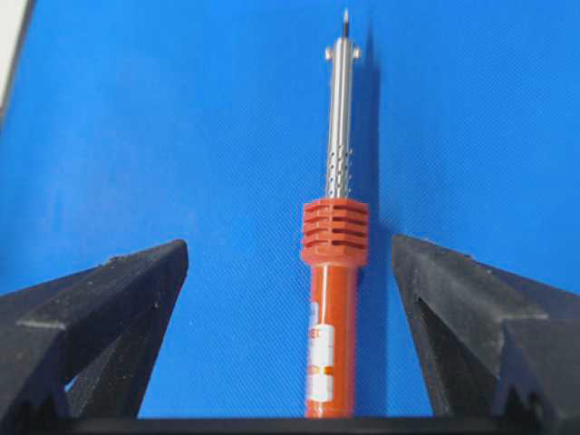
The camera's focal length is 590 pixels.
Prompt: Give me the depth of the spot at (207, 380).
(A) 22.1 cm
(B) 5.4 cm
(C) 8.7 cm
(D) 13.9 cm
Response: A

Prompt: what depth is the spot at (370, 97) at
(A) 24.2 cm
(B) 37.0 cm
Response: A

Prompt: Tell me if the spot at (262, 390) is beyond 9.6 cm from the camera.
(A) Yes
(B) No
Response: A

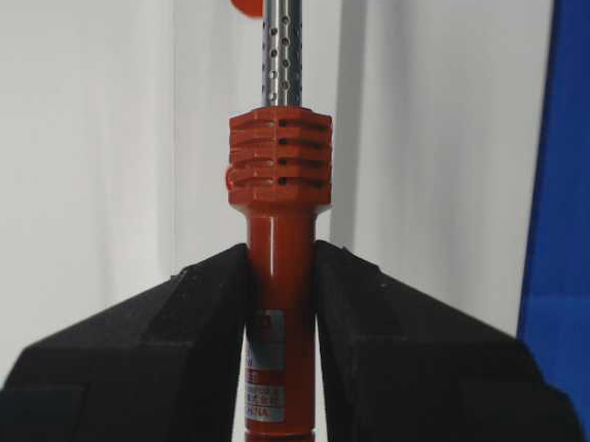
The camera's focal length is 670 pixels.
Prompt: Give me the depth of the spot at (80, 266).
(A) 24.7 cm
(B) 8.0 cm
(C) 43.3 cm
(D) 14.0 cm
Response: A

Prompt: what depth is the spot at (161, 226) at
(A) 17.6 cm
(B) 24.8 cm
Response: B

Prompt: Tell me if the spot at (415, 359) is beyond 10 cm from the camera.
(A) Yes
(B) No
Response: B

